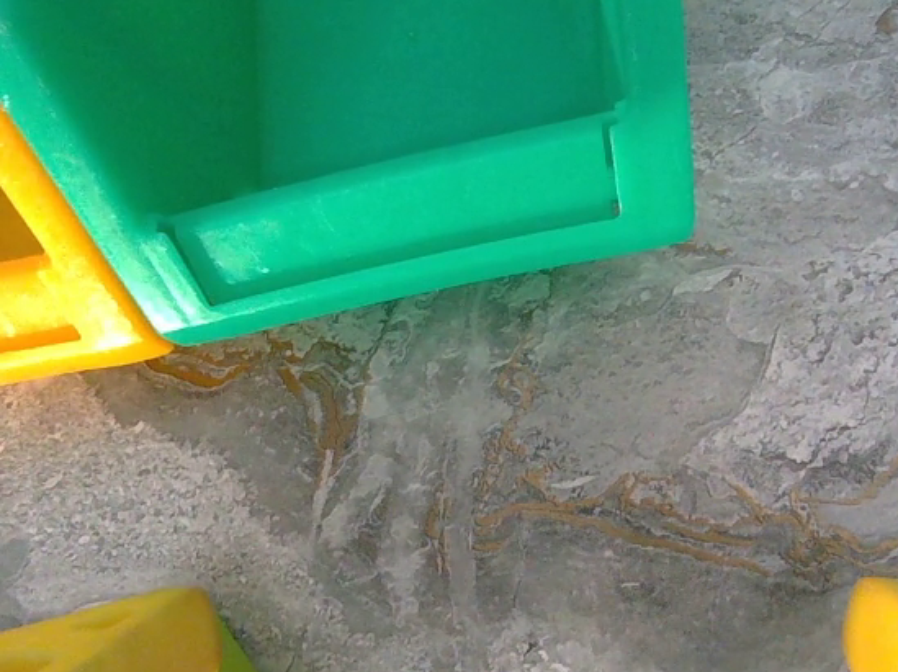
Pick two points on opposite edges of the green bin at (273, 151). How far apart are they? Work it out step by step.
Physical size ≈ 12.2 cm
Edge pixels: (43, 162), (691, 162)
Size in the image = 691 − 43 = 648 px
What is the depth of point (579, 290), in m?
0.16
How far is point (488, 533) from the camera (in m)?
0.15
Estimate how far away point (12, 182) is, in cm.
12.3
